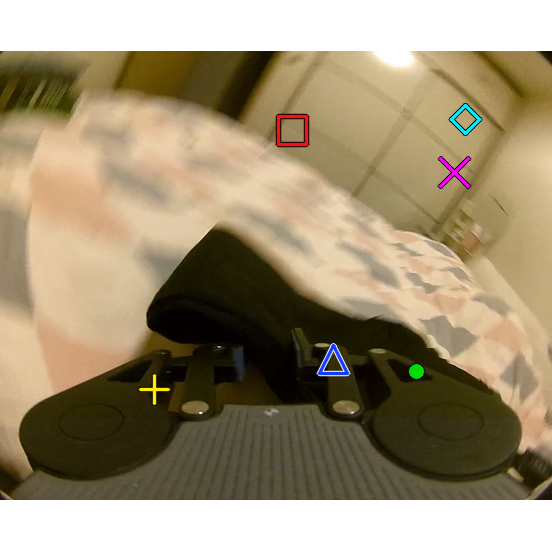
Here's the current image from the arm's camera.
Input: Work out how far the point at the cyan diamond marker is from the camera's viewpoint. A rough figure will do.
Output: I'd estimate 1.5 metres.
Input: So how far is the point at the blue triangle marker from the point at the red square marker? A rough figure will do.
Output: I get 2.1 metres.
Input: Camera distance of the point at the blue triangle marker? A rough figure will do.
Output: 0.1 metres or so.
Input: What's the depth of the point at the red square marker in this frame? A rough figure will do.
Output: Its depth is about 1.9 metres.
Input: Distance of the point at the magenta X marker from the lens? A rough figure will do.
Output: It's 1.7 metres away.
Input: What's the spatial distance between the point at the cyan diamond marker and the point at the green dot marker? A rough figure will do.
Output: Somewhere around 2.5 metres.
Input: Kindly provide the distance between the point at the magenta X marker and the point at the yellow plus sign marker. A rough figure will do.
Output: Roughly 2.5 metres.
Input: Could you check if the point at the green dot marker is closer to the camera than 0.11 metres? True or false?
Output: true
